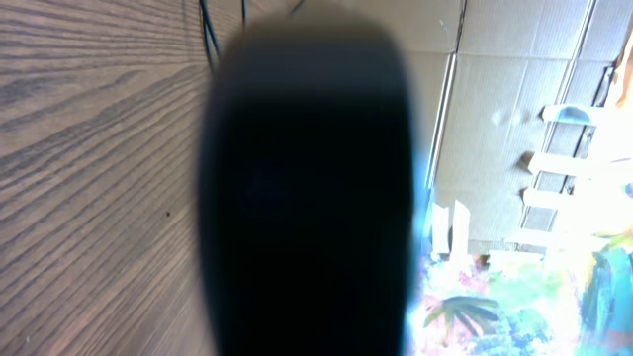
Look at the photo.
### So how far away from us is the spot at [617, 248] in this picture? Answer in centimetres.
about 103.8 centimetres

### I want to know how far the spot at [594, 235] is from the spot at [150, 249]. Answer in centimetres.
about 129.4 centimetres

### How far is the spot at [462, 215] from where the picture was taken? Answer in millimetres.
about 1013 millimetres

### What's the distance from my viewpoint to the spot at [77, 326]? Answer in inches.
about 6.6 inches

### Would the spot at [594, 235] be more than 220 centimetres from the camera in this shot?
nope

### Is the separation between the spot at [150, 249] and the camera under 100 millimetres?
nope

